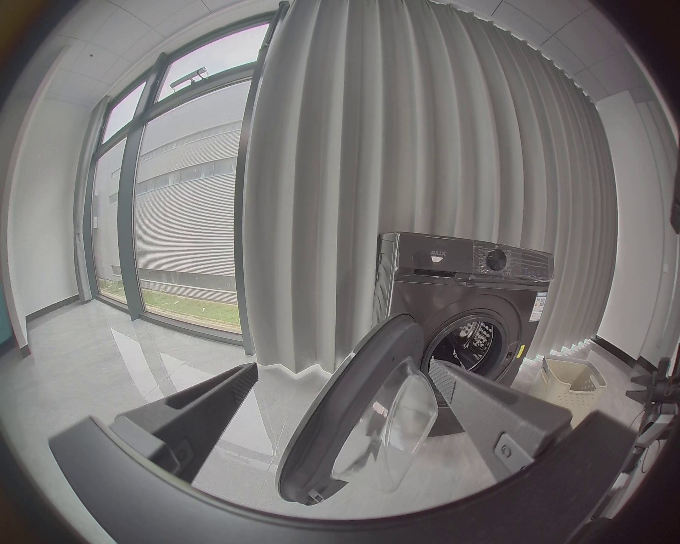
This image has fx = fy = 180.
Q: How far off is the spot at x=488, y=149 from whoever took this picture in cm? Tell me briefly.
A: Somewhere near 68.5 centimeters.
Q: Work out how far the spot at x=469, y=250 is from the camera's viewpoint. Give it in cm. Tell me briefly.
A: Maybe 42.4 centimeters.
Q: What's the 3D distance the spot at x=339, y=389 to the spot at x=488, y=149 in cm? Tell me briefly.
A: roughly 120.9 centimeters
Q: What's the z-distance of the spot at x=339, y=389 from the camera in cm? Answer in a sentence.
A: The spot at x=339, y=389 sits about 19.1 centimeters away.
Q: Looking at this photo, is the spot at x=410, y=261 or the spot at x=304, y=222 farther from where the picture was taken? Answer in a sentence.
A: The spot at x=304, y=222, it's more distant.
